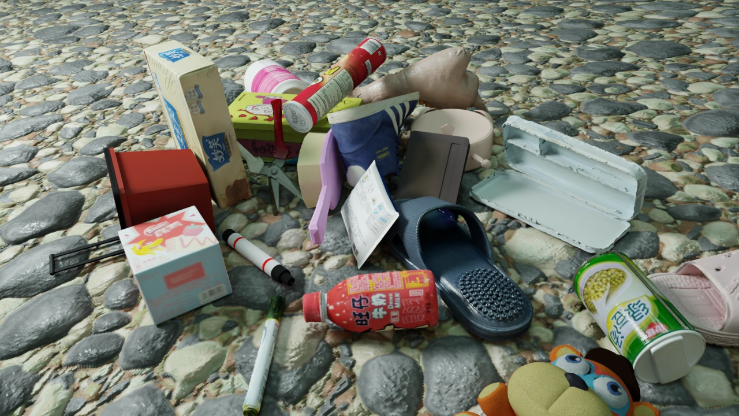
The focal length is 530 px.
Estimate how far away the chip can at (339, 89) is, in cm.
83.9
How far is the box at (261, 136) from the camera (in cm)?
88.6
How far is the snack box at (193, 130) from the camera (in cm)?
76.8
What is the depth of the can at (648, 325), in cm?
51.7
